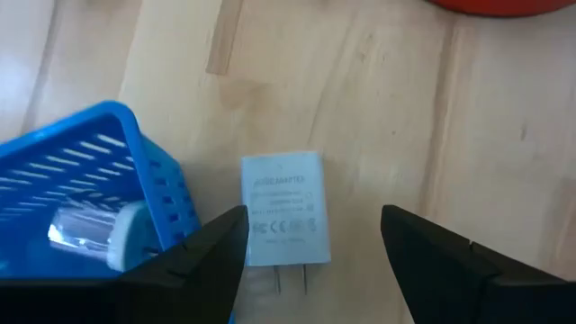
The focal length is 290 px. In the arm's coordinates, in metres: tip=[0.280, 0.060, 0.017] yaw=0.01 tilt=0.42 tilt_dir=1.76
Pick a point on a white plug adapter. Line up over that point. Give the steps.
White plug adapter: at (283, 220)
Spot straight below the gripper: (317, 210)
Gap right in the image ≈ -0.015 m
Gap up in the image ≈ -0.004 m
Image right, in the arm's axes = (cos(yaw), sin(yaw)) = (cos(0.01), sin(0.01)) = (1.000, 0.010)
Image up, in the arm's axes = (-sin(yaw), cos(yaw)) = (-0.010, 1.000)
Move = gap right × image right + gap up × image up = -0.015 × (1.000, 0.010) + (-0.004) × (-0.010, 1.000) = (-0.015, -0.004) m
Goal = tip + move = (0.280, 0.060) + (-0.015, -0.004) = (0.265, 0.056) m
Length of the move = √((-0.015)² + (-0.004)²) = 0.016 m
Lined up to begin with (within 0.02 m)? 0.016 < 0.02, so yes
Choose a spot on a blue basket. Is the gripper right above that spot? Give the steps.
Blue basket: at (90, 202)
Spot straight below the gripper: (317, 210)
Gap right in the image ≈ -0.102 m
Gap up in the image ≈ 0.004 m
Image right, in the arm's axes = (cos(yaw), sin(yaw)) = (cos(0.01), sin(0.01)) = (1.000, 0.010)
Image up, in the arm's axes = (-sin(yaw), cos(yaw)) = (-0.010, 1.000)
Move = gap right × image right + gap up × image up = -0.102 × (1.000, 0.010) + 0.004 × (-0.010, 1.000) = (-0.102, 0.003) m
Goal = tip + move = (0.280, 0.060) + (-0.102, 0.003) = (0.178, 0.063) m
Length of the move = √((-0.102)² + 0.003²) = 0.102 m
Lined up (within 0.02 m)? 0.102 ≥ 0.02, so no
